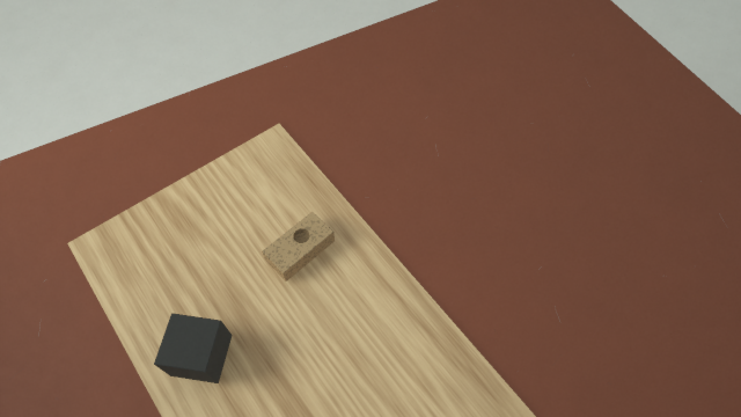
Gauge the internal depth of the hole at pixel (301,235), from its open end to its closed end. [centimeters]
1 cm
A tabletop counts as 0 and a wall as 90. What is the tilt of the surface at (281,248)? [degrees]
0°
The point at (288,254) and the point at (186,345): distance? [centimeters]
13 cm
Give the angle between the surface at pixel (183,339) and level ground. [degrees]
0°
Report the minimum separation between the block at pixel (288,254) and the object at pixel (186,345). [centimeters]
8 cm
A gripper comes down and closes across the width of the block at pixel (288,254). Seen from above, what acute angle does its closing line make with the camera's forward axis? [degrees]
44°
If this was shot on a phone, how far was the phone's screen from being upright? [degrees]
60°
